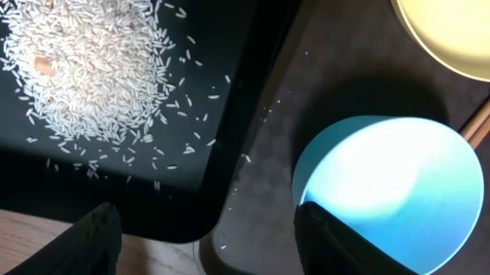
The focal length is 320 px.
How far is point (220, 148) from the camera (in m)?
0.224
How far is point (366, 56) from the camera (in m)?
0.218
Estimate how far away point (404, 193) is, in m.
0.242
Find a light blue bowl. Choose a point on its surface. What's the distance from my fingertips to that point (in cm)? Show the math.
Where the fingertips would meet: at (202, 219), depth: about 9.5 cm
Light blue bowl: at (388, 170), depth: about 23.9 cm
Ahead = object depth - fingertip depth = 23.9 - 9.5 = 14.4 cm
Right of the fingertips: about 14.0 cm
Down from the fingertips: about 1.4 cm
Total distance = sqrt(ahead^2 + right^2 + down^2) = sqrt(14.4^2 + 14.0^2 + 1.4^2) = 20.1 cm
